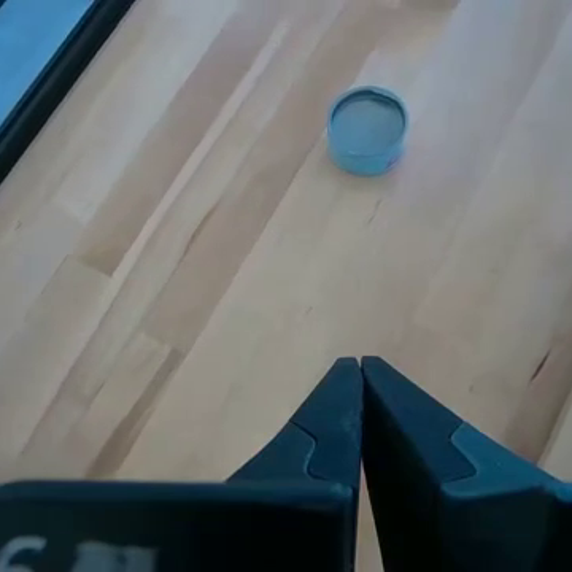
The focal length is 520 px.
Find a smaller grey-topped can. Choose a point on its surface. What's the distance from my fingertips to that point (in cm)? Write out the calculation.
Where the fingertips would meet: at (353, 380), depth ≈ 11.0 cm
Smaller grey-topped can: at (367, 119), depth ≈ 41.8 cm
Forward = object depth - fingertip depth = 41.8 - 11.0 = 30.8 cm
Right of the fingertips ≈ 4.0 cm
Down from the fingertips ≈ -15.8 cm
Straight-line distance = √(forward² + right² + down²) = √(30.8² + 4.0² + (-15.8)²) = 34.8 cm
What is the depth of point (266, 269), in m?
0.420
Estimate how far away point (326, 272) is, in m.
0.413
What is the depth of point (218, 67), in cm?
47.8
